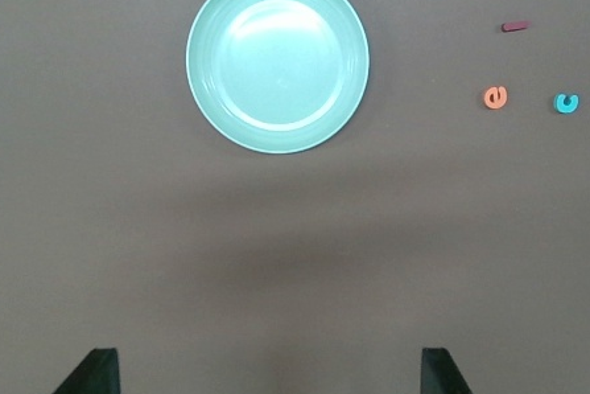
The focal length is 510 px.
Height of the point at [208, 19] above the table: 18 millimeters
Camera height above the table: 588 millimeters
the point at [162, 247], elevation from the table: 0 millimeters
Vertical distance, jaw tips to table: 440 millimeters
